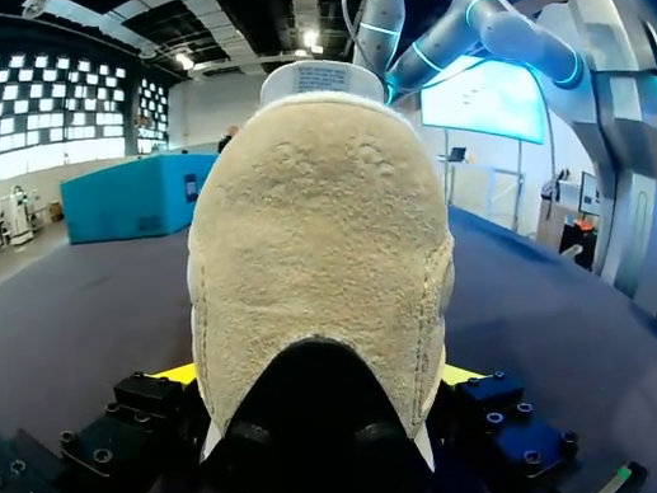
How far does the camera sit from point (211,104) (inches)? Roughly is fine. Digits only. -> 221
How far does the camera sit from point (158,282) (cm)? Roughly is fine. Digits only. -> 23
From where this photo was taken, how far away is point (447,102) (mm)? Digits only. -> 1680
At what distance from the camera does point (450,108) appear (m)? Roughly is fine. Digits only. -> 1.69
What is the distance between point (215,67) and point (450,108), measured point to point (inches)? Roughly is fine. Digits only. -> 238
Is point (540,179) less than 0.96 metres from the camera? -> No.
